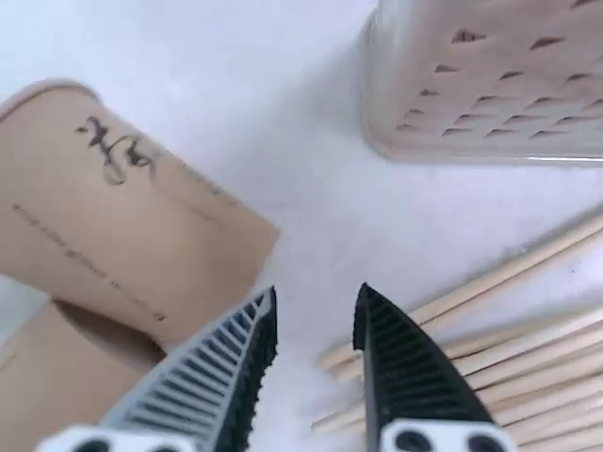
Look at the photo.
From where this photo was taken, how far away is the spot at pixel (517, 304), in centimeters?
17.4 centimeters.
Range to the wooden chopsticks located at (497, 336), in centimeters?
17.3 centimeters.
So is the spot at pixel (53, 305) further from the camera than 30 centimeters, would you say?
No.
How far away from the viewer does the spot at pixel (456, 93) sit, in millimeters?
116 millimeters.
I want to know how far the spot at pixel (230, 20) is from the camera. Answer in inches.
7.5 inches.
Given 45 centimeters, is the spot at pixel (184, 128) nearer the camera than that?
Yes.
